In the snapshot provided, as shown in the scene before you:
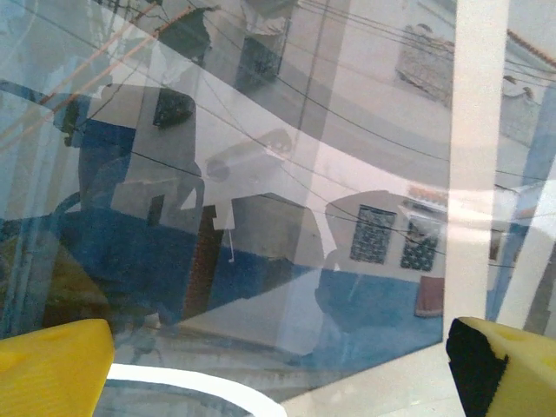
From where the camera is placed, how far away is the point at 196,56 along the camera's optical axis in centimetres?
9.2

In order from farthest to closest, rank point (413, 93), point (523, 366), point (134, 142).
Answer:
point (413, 93), point (134, 142), point (523, 366)

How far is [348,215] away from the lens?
119mm

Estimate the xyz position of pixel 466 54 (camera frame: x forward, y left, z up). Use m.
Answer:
(0.123, -0.070, 0.056)

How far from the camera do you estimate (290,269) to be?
116 millimetres

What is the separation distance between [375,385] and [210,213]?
0.103 metres

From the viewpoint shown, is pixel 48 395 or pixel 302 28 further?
pixel 302 28

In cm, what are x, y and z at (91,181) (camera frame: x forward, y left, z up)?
(8.9, 4.8, 0.7)

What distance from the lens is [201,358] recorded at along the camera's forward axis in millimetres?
111

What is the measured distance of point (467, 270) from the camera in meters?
0.147

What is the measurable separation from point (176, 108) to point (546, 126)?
153mm

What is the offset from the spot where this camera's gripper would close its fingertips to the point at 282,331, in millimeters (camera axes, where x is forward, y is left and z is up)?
(26, -2, -8)

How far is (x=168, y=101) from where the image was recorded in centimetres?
9.2

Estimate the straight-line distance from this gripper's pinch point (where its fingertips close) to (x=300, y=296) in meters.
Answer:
0.027

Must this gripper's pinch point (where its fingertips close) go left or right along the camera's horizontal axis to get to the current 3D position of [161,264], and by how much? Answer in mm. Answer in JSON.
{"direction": "left", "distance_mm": 34}

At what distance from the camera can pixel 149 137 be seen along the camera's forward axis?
0.092 meters

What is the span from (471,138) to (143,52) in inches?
4.71

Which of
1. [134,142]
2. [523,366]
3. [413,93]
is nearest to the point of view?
[523,366]

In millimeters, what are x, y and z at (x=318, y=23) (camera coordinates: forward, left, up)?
(102, -13, 56)

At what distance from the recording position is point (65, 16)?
0.263 feet

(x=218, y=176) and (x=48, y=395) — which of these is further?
(x=218, y=176)

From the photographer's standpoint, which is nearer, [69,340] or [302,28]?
[69,340]

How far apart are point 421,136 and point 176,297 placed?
101 millimetres

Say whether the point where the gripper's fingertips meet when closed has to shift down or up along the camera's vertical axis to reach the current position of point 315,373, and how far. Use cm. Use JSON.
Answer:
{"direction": "down", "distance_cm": 2.7}

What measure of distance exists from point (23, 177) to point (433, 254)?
0.459 ft

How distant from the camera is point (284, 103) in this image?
0.339 feet
